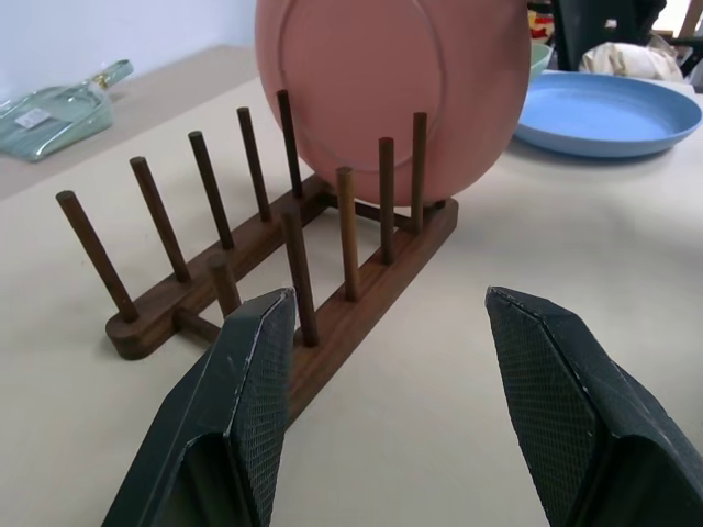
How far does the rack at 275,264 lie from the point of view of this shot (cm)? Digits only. 29.7
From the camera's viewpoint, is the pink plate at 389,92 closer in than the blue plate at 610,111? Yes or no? yes
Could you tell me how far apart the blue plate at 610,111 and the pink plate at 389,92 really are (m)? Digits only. 0.344
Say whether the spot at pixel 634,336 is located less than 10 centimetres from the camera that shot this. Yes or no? no
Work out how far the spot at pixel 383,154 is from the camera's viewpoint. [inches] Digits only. 8.8
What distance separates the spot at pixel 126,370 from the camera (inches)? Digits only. 9.0
